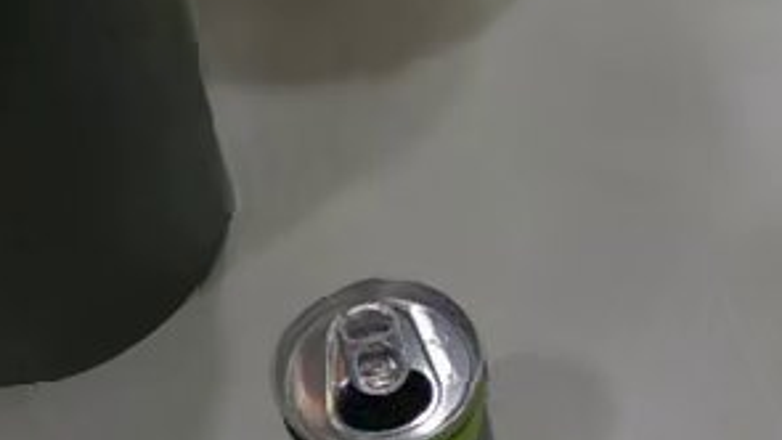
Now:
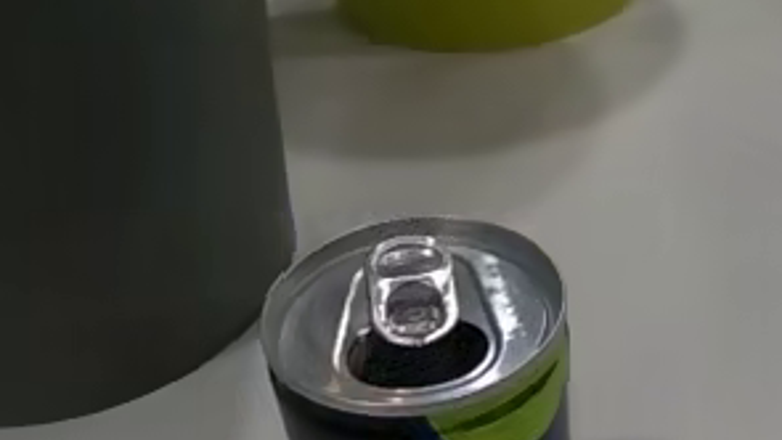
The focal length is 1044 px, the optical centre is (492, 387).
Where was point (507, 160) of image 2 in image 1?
[403, 82]
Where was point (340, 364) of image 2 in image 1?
[331, 415]
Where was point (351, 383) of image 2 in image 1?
[340, 428]
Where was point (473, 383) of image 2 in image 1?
[426, 423]
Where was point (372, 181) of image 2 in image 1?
[285, 113]
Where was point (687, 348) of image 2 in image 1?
[570, 269]
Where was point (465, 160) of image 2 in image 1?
[365, 84]
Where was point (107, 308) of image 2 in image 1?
[95, 293]
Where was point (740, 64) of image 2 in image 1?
out of view
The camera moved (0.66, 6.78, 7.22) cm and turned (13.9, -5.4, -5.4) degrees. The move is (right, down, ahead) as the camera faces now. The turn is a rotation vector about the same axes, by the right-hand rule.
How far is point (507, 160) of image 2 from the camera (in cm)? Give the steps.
In image 1: (403, 82)
Lens distortion: small
With the camera's turn undone = (403, 82) rotated by (-13.9, 5.4, 5.4) degrees = (520, 342)
Shift in y = 342 - 160 = 182 px
Pixels from centre = 342 - 387 = -45 px
Depth = (focal length * move down - pixels from centre * move ahead) / shift = (1044 * 6.78 - (-45) * 7.22) / 182 = (7078.32 - (-324.9)) / 182 = 7403.22 / 182 = 40.7 cm
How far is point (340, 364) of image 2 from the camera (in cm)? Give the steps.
In image 1: (331, 415)
Lens distortion: small
With the camera's turn undone = (331, 415) rotated by (-13.9, 5.4, 5.4) degrees = (413, 662)
Shift in y = 662 - 364 = 298 px
Pixels from centre = 662 - 387 = 275 px
Depth = (focal length * move down - pixels from centre * move ahead) / shift = (1044 * 6.78 - 275 * 7.22) / 298 = (7078.32 - 1985.5) / 298 = 5092.82 / 298 = 17.1 cm
